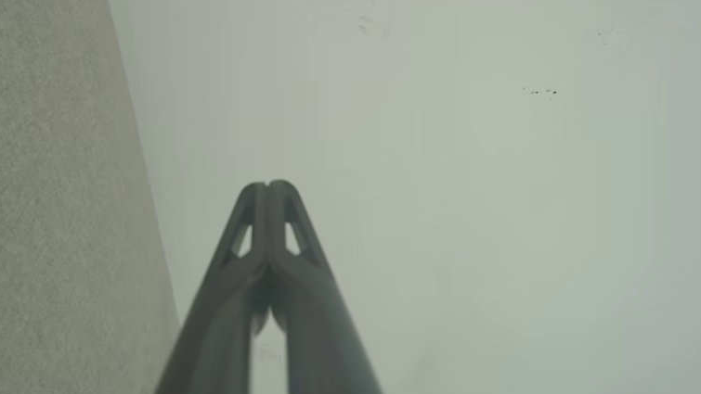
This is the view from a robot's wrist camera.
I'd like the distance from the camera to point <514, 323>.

95.4 cm

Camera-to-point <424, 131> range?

67.6 cm

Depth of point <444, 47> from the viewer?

59.8 cm

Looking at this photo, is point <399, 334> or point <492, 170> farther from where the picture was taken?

point <399, 334>

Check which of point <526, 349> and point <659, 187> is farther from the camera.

point <526, 349>

